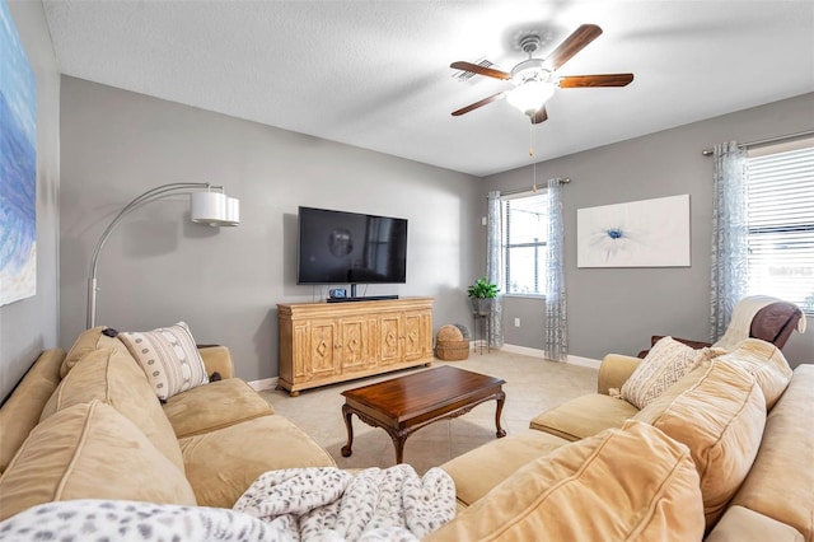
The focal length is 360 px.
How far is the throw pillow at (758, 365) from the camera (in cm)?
131.1
